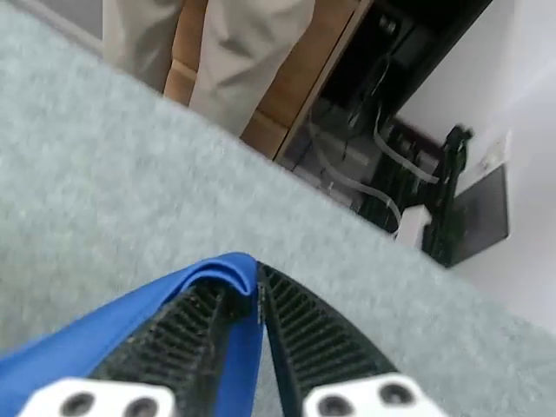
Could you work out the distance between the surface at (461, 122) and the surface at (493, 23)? 26.3cm
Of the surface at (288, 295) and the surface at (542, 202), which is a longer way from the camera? the surface at (542, 202)
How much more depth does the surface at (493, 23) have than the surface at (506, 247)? 17.3cm
